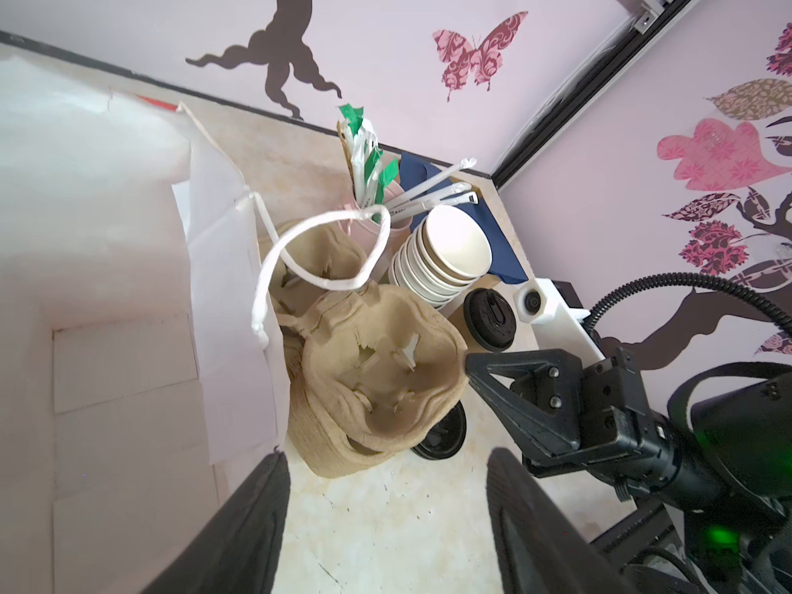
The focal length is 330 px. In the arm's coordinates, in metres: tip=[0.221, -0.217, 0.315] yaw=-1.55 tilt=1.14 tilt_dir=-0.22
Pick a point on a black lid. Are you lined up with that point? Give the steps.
Black lid: at (487, 312)
Going straight down, the gripper lands at: (231, 515)
Gap right in the image ≈ 0.268 m
Gap up in the image ≈ 0.223 m
Image right, in the arm's axes = (cos(yaw), sin(yaw)) = (cos(-1.55), sin(-1.55)) = (0.021, -1.000)
Image up, in the arm's axes = (-sin(yaw), cos(yaw)) = (1.000, 0.021)
Move = gap right * image right + gap up * image up = 0.268 * (0.021, -1.000) + 0.223 * (1.000, 0.021) = (0.229, -0.263) m
Goal = tip + move = (0.221, -0.217) + (0.229, -0.263) = (0.450, -0.480) m
Distance to move = sqrt(0.229^2 + (-0.263)^2) = 0.349 m
Lined up (within 0.02 m)? 0.349 >= 0.02, so no
